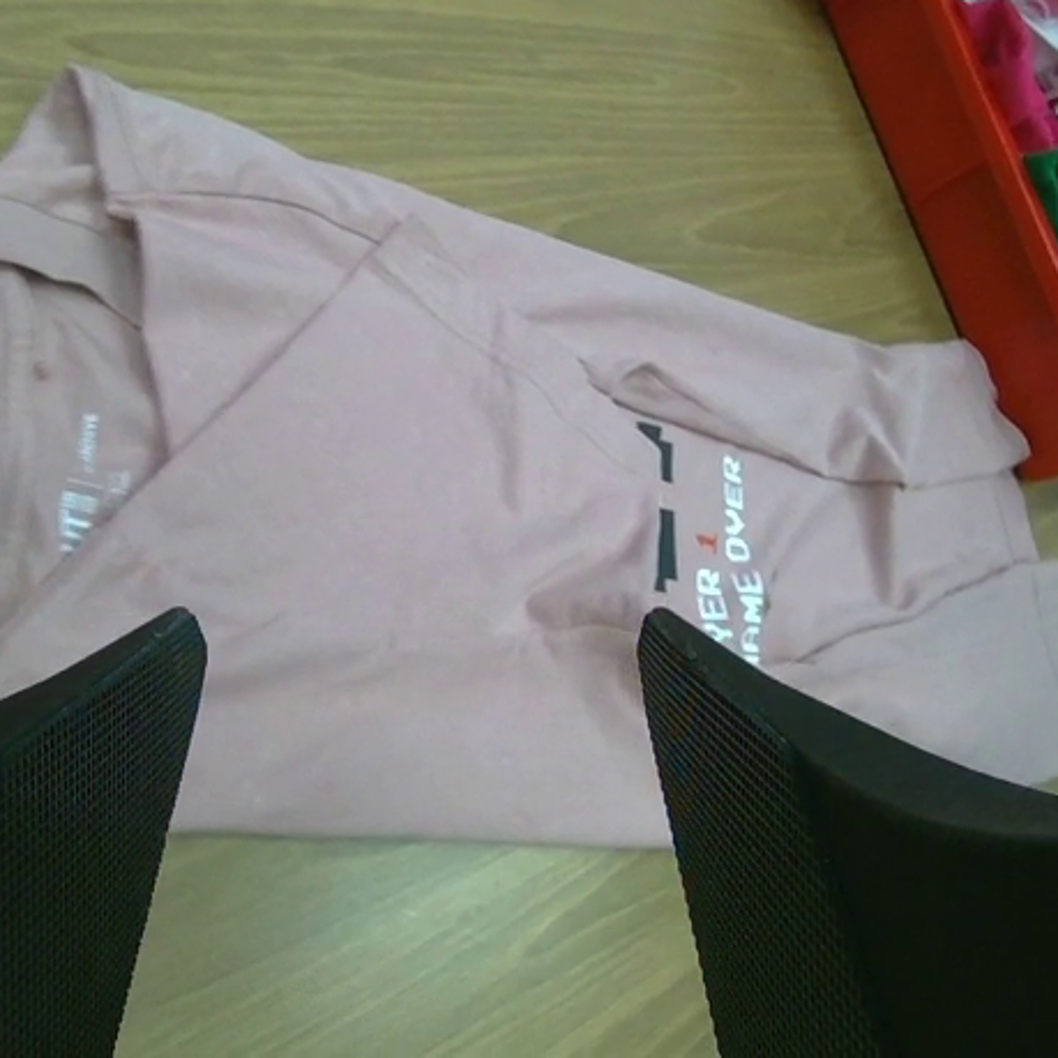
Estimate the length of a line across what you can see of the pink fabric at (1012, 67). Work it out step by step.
Actual size ≈ 9.9 cm
Edges: (976, 3), (1057, 146)
Apparent size = √((1057 − 976)² + (146 − 3)²) = 164 px
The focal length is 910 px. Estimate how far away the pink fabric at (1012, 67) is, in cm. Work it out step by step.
Distance from the camera = focal length × actual size / apparent size = 910 × 9.9 / 164 = 54.9 cm
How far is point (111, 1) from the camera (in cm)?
35.3
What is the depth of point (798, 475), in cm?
48.3
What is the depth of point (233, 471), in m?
0.321
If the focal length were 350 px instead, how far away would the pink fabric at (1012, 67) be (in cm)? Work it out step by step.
Distance from the camera = focal length × actual size / apparent size = 350 × 9.9 / 164 = 21.1 cm
